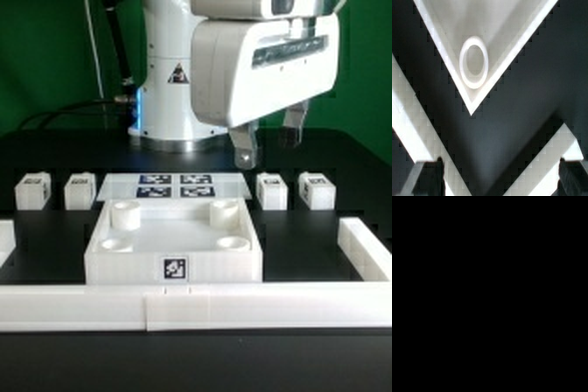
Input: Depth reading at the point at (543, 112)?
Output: about 18.5 centimetres
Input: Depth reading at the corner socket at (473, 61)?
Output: about 15.9 centimetres
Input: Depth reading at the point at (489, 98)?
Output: about 18.0 centimetres
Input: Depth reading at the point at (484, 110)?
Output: about 18.3 centimetres
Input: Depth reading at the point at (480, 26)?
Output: about 15.9 centimetres
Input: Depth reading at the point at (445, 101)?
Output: about 17.9 centimetres
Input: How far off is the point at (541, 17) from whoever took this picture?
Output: about 12.5 centimetres
